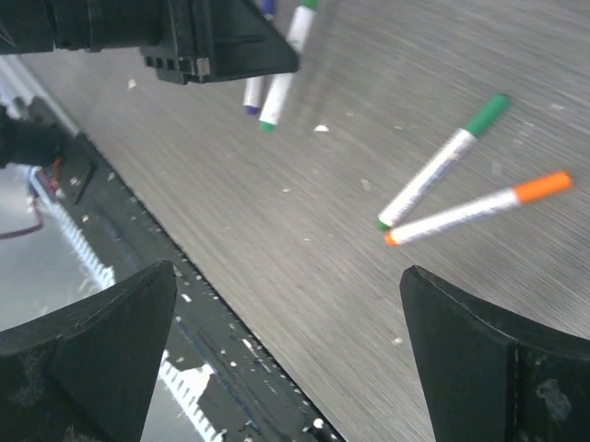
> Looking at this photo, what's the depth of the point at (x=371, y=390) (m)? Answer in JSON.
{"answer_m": 0.314}
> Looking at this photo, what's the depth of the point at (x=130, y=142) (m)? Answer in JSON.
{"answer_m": 0.487}
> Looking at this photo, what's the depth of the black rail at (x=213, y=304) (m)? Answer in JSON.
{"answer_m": 0.407}
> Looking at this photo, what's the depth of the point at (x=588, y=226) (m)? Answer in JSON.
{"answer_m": 0.242}
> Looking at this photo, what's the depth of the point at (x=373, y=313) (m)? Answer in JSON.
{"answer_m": 0.315}
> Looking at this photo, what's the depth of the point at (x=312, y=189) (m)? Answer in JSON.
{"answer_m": 0.348}
